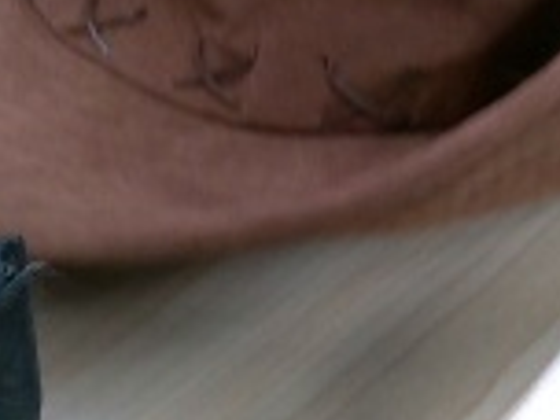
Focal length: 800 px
What is the distance between the camera and the spot at <171, 116>? Reply in plain English.
Approximately 198 mm.

Work out how far the spot at <245, 112> is from the camera's viewpoint. Reply in plain English.
194 mm from the camera.

How far is the spot at <186, 160> from where the picture was taken? Reply in plain English.
Close to 190 mm.

From the spot at <245, 112>, how far is the spot at <318, 296>? Reply in plain English.
I'd say 48 mm.

Along the viewing direction, how far away is the spot at <532, 359>? Reply in plain English.
That's 184 mm.

Give the depth of the spot at <558, 38> relative to the camera. Reply in plain English.
Looks like 173 mm.

